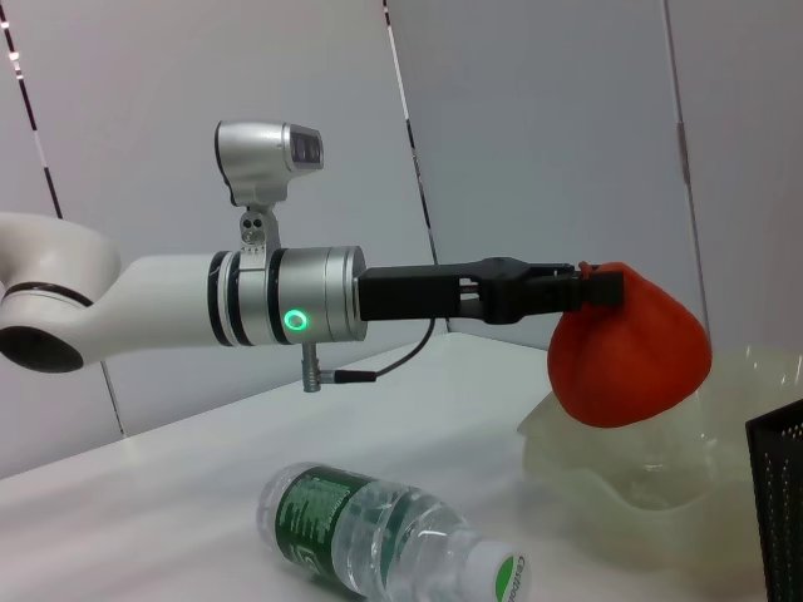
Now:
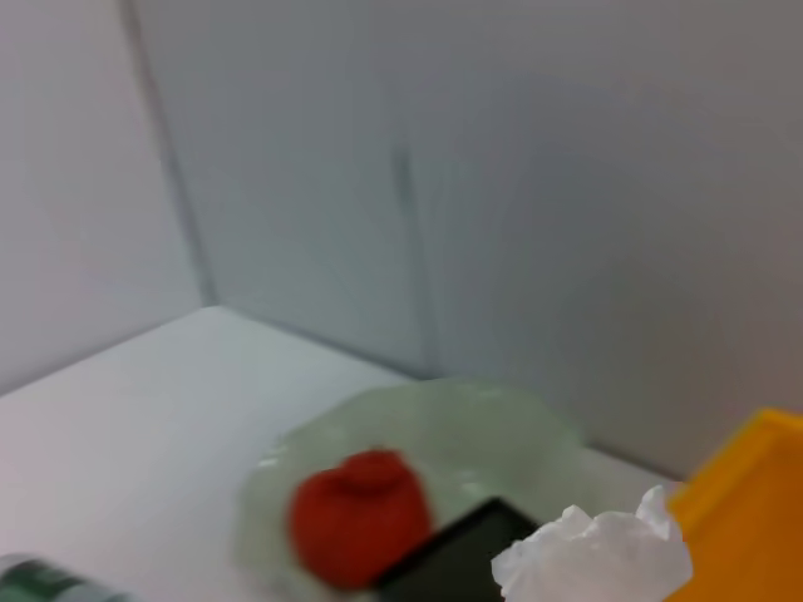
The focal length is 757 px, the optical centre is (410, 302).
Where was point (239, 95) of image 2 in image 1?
[507, 108]
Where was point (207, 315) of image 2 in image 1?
[447, 340]
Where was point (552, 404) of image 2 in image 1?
out of view
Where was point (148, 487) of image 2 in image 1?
[409, 455]
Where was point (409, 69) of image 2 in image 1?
[707, 33]
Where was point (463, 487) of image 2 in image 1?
hidden
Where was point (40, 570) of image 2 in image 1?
[331, 473]
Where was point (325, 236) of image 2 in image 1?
[587, 237]
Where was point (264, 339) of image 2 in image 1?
[508, 355]
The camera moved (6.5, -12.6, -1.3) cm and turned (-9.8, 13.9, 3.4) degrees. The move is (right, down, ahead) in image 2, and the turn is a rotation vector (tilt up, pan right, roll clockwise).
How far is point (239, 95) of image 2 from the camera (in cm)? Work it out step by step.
In image 1: (507, 108)
Lens distortion: small
With the camera's turn undone = (507, 108) rotated by (9.8, -13.9, -3.4) degrees = (306, -39)
Shift in y = -39 - 95 = -134 px
Pixels from centre = -39 - 302 = -341 px
Depth = (focal length × move down - pixels from centre × move ahead) / shift = (757 × (-12.6) - (-341) × (-1.3)) / (-134) = (-9538.2 - 443.3) / (-134) = -9981.5 / (-134) = 74.5 cm
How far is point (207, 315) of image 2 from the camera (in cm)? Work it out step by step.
In image 1: (447, 340)
Lens distortion: small
With the camera's turn undone = (447, 340) rotated by (9.8, -13.9, -3.4) degrees = (259, 212)
Shift in y = 212 - 315 = -103 px
Pixels from centre = 212 - 302 = -90 px
Depth = (focal length × move down - pixels from centre × move ahead) / shift = (757 × (-12.6) - (-90) × (-1.3)) / (-103) = (-9538.2 - 117) / (-103) = -9655.2 / (-103) = 93.7 cm
